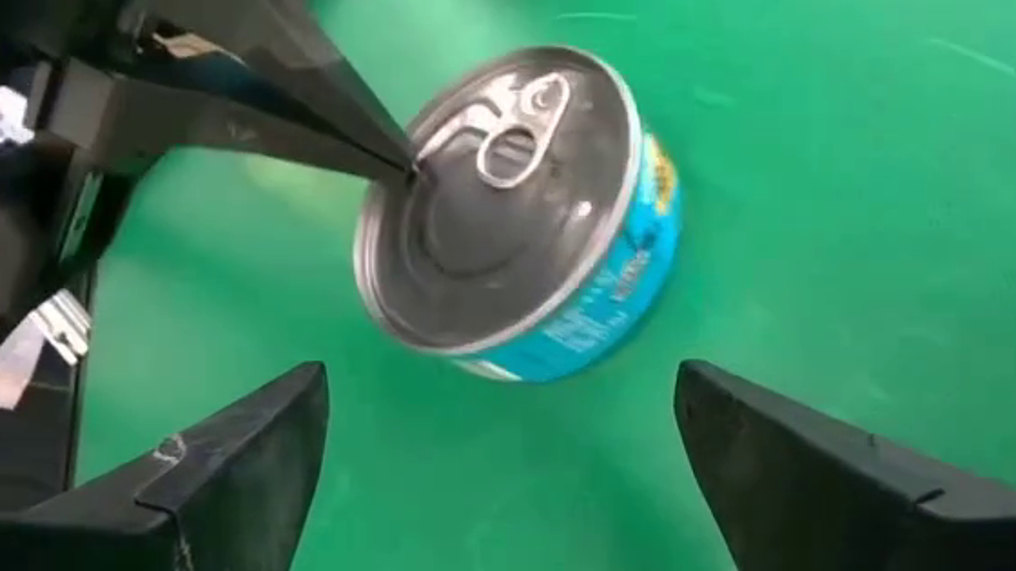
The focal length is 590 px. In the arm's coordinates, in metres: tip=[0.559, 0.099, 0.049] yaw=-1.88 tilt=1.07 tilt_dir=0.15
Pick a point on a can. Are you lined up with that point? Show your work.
Can: at (516, 214)
Spot straight below the gripper: (620, 443)
Error right in the image ≈ -0.003 m
Error up in the image ≈ 0.047 m
Image right, in the arm's axes = (cos(yaw), sin(yaw)) = (cos(-1.88), sin(-1.88)) = (-0.304, -0.953)
Image up, in the arm's axes = (-sin(yaw), cos(yaw)) = (0.953, -0.304)
Move = error right × image right + error up × image up = -0.003 × (-0.304, -0.953) + 0.047 × (0.953, -0.304) = (0.046, -0.011) m
Goal = tip + move = (0.559, 0.099) + (0.046, -0.011) = (0.605, 0.088) m
Length of the move = √(0.046² + (-0.011)²) = 0.047 m
Lined up (within 0.02 m)? 0.047 ≥ 0.02, so no
